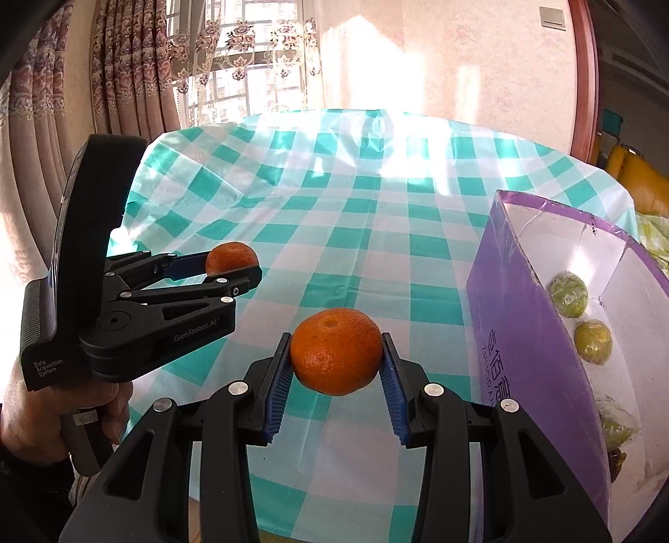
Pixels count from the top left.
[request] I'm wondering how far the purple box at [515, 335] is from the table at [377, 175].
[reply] 49.9 cm
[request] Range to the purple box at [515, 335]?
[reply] 12.4 cm
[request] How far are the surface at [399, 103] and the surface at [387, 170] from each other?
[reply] 70.9 cm
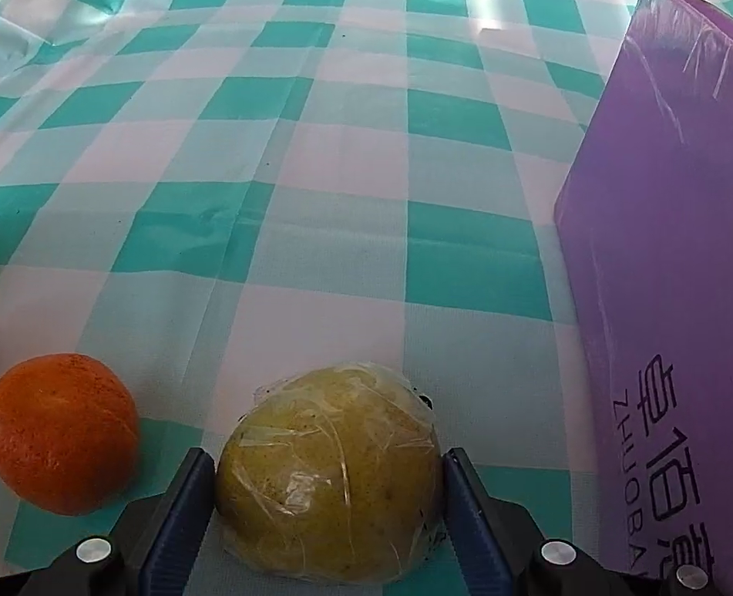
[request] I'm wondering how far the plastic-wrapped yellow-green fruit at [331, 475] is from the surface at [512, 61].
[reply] 34.6 cm
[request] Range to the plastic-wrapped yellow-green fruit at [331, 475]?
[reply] 9.5 cm
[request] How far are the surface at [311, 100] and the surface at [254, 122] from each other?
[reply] 3.8 cm
